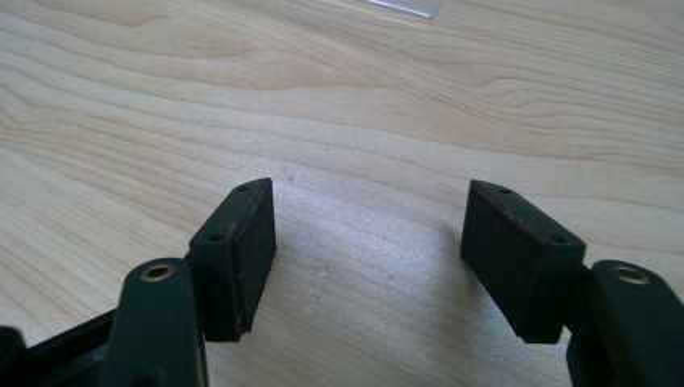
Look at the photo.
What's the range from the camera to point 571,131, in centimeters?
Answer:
Maybe 13.2 centimeters.
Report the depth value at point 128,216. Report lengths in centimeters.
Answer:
Roughly 11.4 centimeters from the viewpoint.
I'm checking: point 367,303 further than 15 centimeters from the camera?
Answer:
no
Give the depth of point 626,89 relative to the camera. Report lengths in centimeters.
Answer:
It's 14.3 centimeters away.
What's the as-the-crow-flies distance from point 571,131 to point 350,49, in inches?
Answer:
They're about 3.7 inches apart.
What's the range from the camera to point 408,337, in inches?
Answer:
3.8 inches from the camera.
